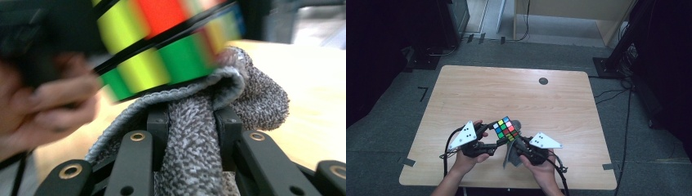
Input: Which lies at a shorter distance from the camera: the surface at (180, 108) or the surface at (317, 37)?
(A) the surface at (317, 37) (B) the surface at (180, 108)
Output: B
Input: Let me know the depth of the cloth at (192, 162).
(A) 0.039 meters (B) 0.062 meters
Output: B
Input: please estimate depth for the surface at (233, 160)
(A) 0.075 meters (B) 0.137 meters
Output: A
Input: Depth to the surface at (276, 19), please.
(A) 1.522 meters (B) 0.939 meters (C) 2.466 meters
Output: A
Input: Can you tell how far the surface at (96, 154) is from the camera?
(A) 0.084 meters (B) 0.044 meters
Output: A
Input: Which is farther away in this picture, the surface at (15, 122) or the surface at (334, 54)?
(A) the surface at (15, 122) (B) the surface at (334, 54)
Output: B
